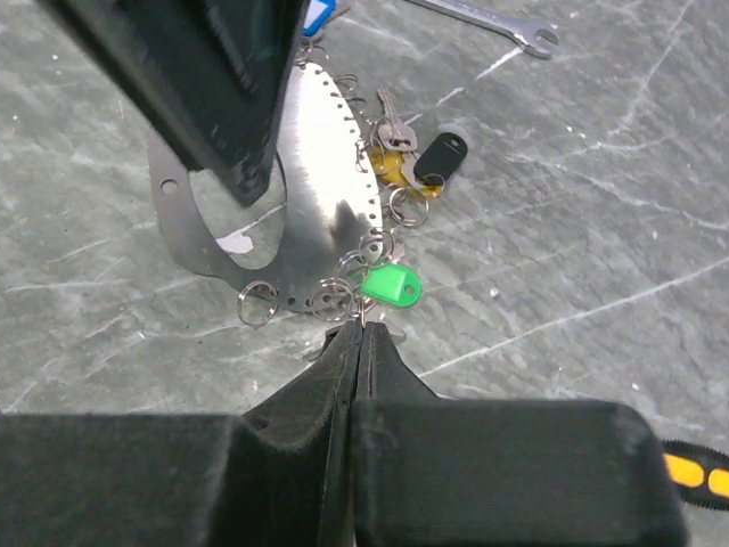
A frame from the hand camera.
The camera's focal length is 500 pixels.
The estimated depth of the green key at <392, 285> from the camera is 264 mm.
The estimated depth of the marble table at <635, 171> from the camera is 339 mm.
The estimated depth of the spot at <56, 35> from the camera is 292 mm.
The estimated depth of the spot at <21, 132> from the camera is 267 mm.
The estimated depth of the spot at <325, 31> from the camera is 331 mm.
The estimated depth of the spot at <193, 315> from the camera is 250 mm.
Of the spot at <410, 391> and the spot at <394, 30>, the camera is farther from the spot at <394, 30>.
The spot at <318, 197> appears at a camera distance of 283 mm.
